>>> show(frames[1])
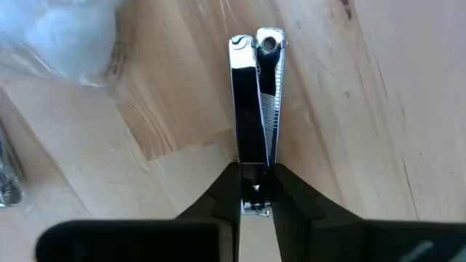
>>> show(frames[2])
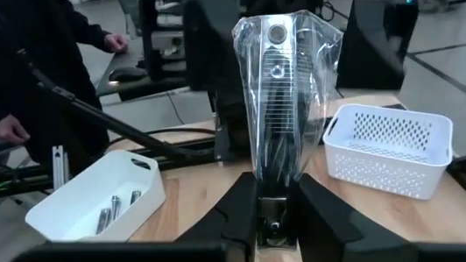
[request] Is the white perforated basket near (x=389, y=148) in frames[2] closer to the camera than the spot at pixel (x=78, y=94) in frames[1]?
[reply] No
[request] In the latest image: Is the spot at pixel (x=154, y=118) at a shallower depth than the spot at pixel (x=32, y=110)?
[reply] No
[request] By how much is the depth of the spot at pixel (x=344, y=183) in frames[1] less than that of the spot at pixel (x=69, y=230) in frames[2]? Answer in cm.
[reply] 42.4
